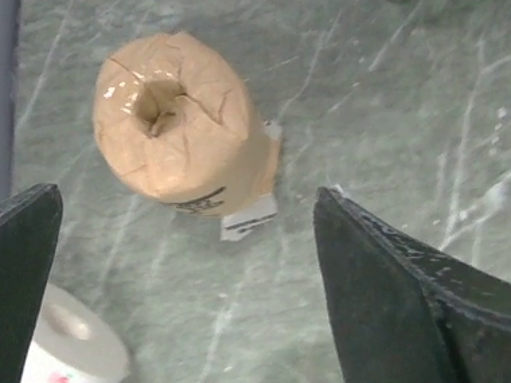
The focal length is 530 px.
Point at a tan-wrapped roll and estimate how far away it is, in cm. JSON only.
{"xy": [179, 133], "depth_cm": 31.6}
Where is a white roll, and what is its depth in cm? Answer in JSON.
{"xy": [75, 366], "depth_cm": 33.2}
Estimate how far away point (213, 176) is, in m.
0.316
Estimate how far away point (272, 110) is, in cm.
42.8
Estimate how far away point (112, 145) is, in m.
0.327
